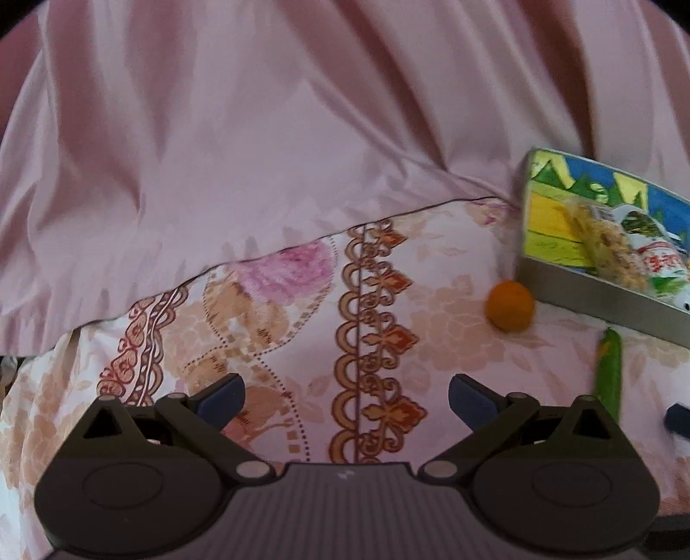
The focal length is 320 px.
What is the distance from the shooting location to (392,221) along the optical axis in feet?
0.90

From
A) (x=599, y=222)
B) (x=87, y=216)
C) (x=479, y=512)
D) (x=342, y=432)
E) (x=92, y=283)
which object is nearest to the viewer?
(x=479, y=512)

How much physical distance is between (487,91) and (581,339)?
0.930 feet

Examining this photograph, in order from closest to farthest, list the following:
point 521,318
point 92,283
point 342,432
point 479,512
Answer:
point 479,512, point 342,432, point 521,318, point 92,283

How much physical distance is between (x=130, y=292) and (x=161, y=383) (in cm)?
10.9

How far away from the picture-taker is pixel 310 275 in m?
0.23

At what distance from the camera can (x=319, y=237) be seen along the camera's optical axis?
0.26 metres

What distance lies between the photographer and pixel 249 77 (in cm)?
28.9

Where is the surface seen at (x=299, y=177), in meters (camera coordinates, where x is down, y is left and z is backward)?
(-0.133, 0.053, -0.327)

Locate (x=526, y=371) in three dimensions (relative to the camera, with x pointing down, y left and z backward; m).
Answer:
(0.043, -0.107, -0.167)

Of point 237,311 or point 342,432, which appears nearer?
point 342,432

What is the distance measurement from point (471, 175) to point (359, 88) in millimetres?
162

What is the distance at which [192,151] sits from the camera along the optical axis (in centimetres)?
30.4

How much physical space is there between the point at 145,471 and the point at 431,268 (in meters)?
0.22

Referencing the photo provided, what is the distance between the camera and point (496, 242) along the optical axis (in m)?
0.25

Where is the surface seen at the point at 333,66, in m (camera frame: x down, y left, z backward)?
(-0.267, 0.016, -0.294)

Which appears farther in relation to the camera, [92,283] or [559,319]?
[92,283]

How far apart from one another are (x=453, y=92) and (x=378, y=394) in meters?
0.31

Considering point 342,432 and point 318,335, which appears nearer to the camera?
point 342,432

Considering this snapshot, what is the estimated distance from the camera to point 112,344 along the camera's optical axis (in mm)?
207

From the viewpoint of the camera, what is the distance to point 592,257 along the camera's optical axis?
0.21 m

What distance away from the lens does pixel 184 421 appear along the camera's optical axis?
0.242 ft

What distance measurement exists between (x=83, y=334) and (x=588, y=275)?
401 millimetres
